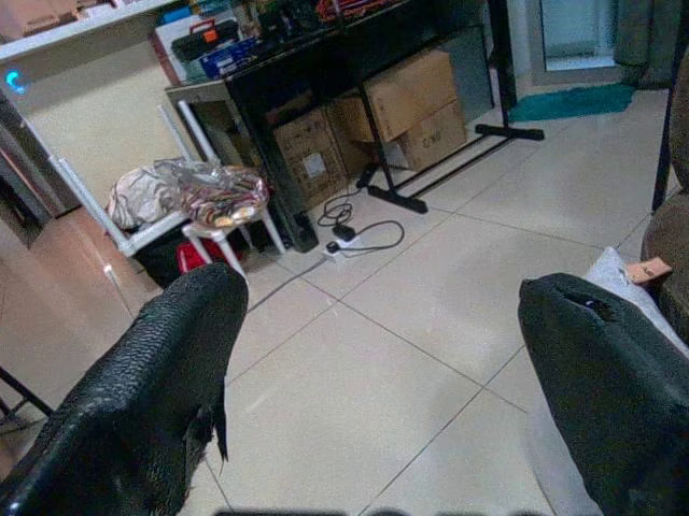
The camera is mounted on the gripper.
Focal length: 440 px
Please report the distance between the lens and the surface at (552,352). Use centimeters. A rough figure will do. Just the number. 9
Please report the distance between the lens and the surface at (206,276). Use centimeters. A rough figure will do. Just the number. 9
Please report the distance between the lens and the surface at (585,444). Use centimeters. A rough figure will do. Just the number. 8
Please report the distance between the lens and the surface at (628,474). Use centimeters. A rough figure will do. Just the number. 7
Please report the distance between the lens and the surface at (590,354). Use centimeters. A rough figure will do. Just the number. 7
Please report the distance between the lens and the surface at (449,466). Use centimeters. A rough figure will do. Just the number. 85
